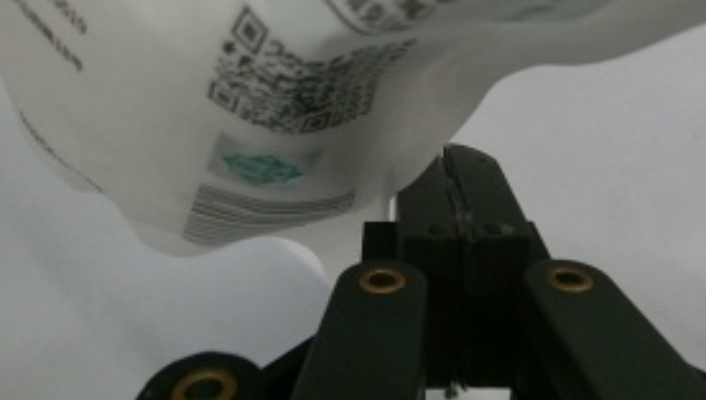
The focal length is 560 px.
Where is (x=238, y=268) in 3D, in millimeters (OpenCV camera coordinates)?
(-33, 20, 168)

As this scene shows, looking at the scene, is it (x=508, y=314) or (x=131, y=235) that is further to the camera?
(x=131, y=235)

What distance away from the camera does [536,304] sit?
0.219ft

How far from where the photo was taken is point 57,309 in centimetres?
17.2

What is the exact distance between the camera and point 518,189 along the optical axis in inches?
6.55

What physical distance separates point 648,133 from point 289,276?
0.397ft

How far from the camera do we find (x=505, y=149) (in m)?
0.177

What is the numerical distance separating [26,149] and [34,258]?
0.191 ft

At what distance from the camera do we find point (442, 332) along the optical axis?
82 mm

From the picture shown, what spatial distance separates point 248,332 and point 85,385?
0.044m

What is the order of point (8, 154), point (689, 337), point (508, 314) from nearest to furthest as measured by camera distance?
point (508, 314)
point (689, 337)
point (8, 154)

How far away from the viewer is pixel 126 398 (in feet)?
0.491

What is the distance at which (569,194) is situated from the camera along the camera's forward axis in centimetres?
16.2

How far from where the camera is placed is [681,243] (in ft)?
0.475

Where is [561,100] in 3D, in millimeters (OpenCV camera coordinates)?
(73, -35, 186)

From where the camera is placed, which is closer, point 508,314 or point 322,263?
point 508,314

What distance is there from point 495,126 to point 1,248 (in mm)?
169
